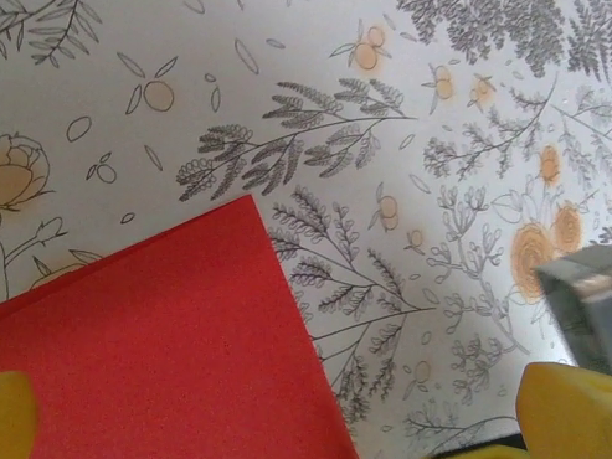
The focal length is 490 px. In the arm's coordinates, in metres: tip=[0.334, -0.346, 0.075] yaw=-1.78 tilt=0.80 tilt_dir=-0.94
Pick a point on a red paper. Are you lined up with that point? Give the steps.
Red paper: pixel (183, 392)
Going straight down, the gripper lands at: (168, 355)
Gap right in the picture ≈ 0.005 m
Gap up in the picture ≈ -0.011 m
Picture right, in the arm's axes = (cos(yaw), sin(yaw)) = (cos(-1.78), sin(-1.78)) = (-0.208, -0.978)
Picture up, in the arm's axes = (-sin(yaw), cos(yaw)) = (0.978, -0.208)
Move = gap right × picture right + gap up × picture up = 0.005 × (-0.208, -0.978) + (-0.011) × (0.978, -0.208) = (-0.012, -0.003) m
Target = tip + move = (0.334, -0.346) + (-0.012, -0.003) = (0.322, -0.349) m
Length of the move = √((-0.012)² + (-0.003)²) = 0.012 m
Lined up (within 0.02 m)? 0.012 < 0.02, so yes
